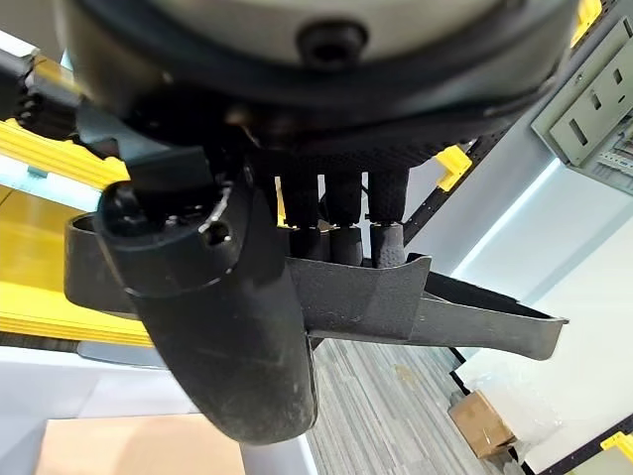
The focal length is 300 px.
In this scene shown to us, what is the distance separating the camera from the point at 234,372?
0.248ft

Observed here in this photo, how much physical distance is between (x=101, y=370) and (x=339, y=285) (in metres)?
0.404

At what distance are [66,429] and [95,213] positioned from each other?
17.70 inches

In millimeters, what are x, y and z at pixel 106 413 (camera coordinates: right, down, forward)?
(-271, 227, 378)

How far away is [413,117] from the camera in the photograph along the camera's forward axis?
0.189ft

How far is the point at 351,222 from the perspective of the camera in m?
0.119

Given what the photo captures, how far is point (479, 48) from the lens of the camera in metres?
0.047

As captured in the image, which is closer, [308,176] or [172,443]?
[308,176]

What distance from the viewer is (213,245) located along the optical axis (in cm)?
5.9

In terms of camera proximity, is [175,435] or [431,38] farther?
[175,435]

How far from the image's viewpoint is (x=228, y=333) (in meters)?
0.070

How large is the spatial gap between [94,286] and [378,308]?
99 mm

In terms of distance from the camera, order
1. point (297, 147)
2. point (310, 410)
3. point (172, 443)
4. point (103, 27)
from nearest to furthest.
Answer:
1. point (103, 27)
2. point (297, 147)
3. point (310, 410)
4. point (172, 443)

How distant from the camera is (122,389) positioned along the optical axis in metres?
0.381

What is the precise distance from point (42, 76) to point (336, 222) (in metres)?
0.306

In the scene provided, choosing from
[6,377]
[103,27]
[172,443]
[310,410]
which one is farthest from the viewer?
[172,443]

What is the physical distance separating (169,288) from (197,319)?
0.010m

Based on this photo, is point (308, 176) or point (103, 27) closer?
point (103, 27)

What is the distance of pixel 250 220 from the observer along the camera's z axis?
0.215ft

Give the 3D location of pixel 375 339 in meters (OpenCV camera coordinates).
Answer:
(0.021, 0.036, 0.105)

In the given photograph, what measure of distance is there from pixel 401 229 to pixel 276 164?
0.194 ft

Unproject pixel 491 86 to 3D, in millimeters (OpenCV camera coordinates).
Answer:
(31, -26, 54)

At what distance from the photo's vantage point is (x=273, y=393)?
0.274 ft
